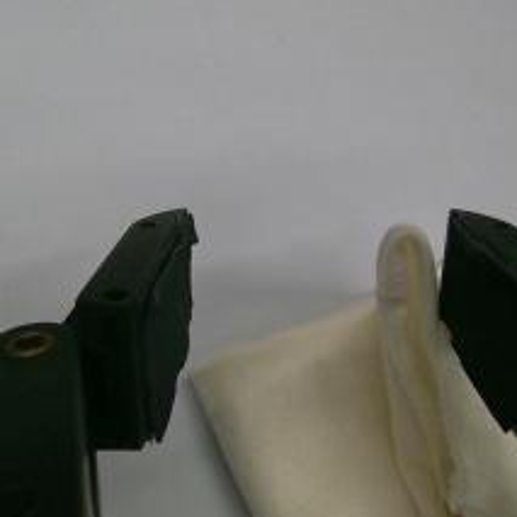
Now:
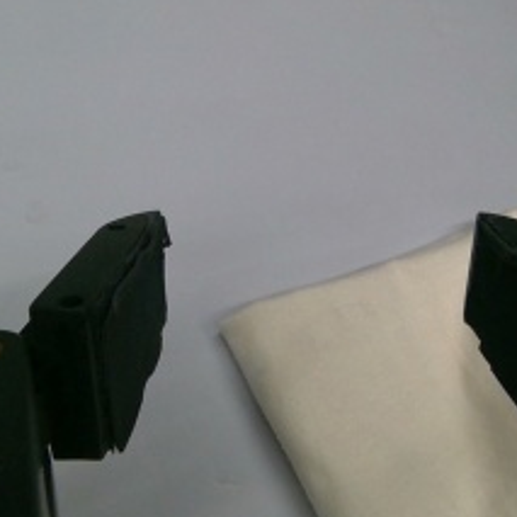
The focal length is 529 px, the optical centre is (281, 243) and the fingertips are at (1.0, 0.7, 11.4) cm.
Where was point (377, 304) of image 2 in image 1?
[356, 343]
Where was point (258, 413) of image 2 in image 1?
[228, 478]
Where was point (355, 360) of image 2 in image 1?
[334, 412]
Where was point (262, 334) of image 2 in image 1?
[236, 386]
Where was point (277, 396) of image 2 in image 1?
[249, 461]
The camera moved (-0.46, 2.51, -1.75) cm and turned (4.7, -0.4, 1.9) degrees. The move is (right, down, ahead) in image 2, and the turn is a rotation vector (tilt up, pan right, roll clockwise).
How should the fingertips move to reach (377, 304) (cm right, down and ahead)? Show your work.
Same point in image 1: (356, 343)
Lens distortion: small
Corrected for the turn = (356, 343) rotated by (-4.7, 0.4, -1.9) degrees = (365, 386)
Shift in y = 386 - 304 = 82 px
Pixels from centre = 386 - 243 = 143 px
Depth = (focal length · move down - pixels from centre · move ahead) / shift = (529 · 2.51 - 143 · (-1.75)) / 82 = (1327.79 - (-250.25)) / 82 = 1578.04 / 82 = 19.2 cm
Right of the camera = (x - centre x) · depth / focal length = (377 - 281) · 19.2 / 529 = 3.5 cm
Down from the camera = (y - centre y) · depth / focal length = (304 - 243) · 19.2 / 529 = 2.2 cm
Offset = (right, down, depth) - fingertips = (3.5, 2.2, 19.2) - (1.0, 0.7, 11.4) = (2.5, 1.5, 7.8) cm
Between the fingers? no
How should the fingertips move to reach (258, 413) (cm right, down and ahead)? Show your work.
Same point in image 1: (228, 478)
Lens distortion: small
Corrected for the turn = (228, 478) rotated by (-4.7, 0.4, -1.9) degrees = (238, 534)
Shift in y = 534 - 413 = 121 px
Pixels from centre = 534 - 243 = 291 px
Depth = (focal length · move down - pixels from centre · move ahead) / shift = (529 · 2.51 - 291 · (-1.75)) / 121 = (1327.79 - (-509.25)) / 121 = 1837.04 / 121 = 15.2 cm
Right of the camera = (x - centre x) · depth / focal length = (258 - 281) · 15.2 / 529 = -0.7 cm
Down from the camera = (y - centre y) · depth / focal length = (413 - 243) · 15.2 / 529 = 4.9 cm
Offset = (right, down, depth) - fingertips = (-0.7, 4.9, 15.2) - (1.0, 0.7, 11.4) = (-1.7, 4.2, 3.8) cm
Between the fingers? no
